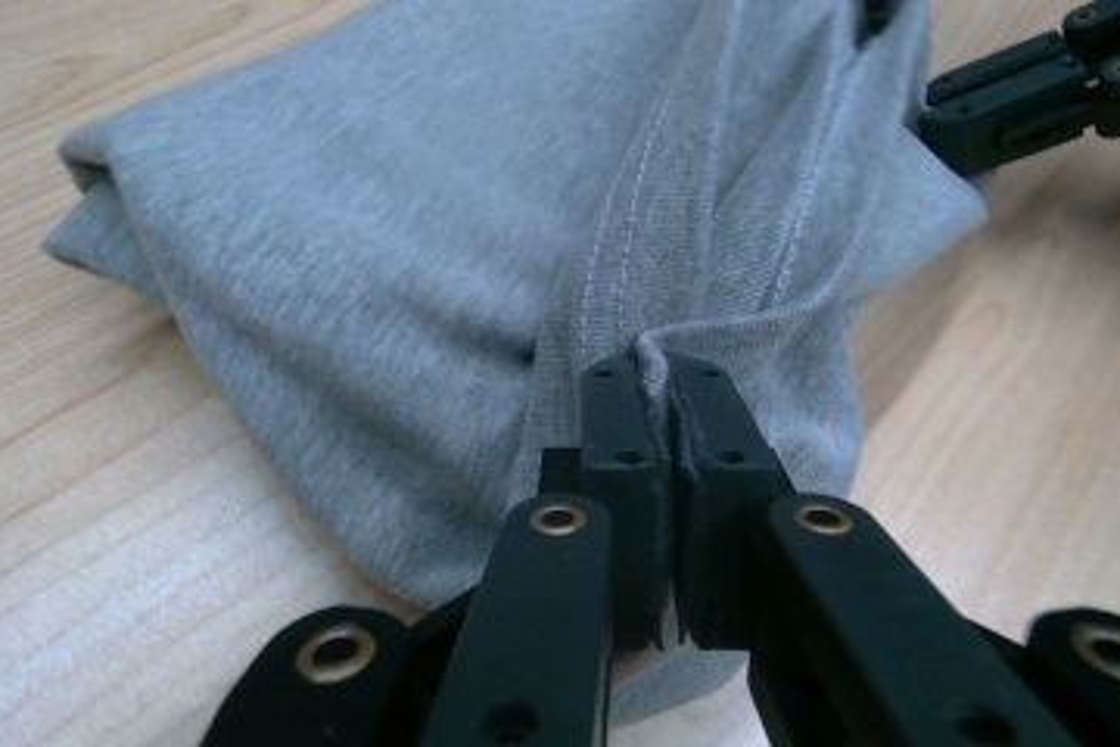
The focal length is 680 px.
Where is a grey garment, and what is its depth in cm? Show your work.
Position in the image: (502, 191)
Opposite edges: (200, 358), (933, 161)
Span in pixels = sqrt((933 - 200)**2 + (358 - 161)**2) = 759 px
Physical span ~ 19.2 cm
Distance from the camera = focal length * physical span / span in pixels = 680 * 19.2 / 759 = 17.2 cm
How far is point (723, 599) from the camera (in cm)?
7.8
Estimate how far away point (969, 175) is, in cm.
20.3
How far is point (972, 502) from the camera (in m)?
0.164
